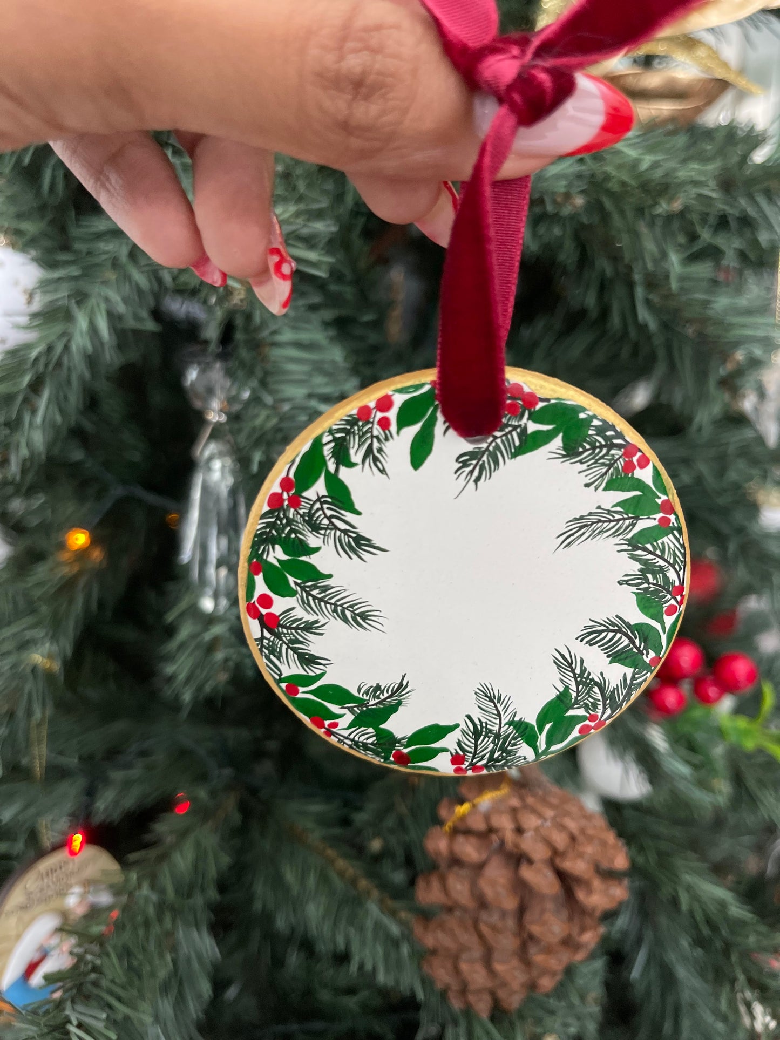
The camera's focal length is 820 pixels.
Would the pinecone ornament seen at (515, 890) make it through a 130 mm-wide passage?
yep
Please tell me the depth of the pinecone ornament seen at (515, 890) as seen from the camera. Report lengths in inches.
around 7.3 in
